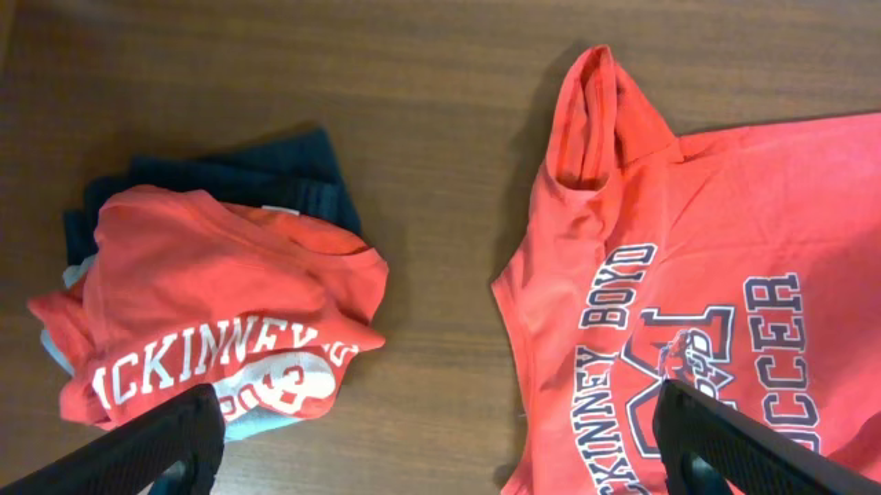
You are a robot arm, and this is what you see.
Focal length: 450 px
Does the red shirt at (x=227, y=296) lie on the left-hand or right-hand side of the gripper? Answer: left
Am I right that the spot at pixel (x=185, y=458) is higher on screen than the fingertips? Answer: no
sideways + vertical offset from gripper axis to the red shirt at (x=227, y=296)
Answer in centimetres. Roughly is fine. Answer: 18 centimetres to the left, 12 centimetres down
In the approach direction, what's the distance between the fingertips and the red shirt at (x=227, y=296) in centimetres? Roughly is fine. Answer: around 24 centimetres
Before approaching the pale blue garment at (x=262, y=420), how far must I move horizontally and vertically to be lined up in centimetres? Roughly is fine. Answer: 16 centimetres to the left, 23 centimetres down
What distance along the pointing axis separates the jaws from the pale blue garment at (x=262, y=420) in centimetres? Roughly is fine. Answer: around 21 centimetres
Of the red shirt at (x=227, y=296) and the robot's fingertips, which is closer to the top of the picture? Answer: the red shirt at (x=227, y=296)
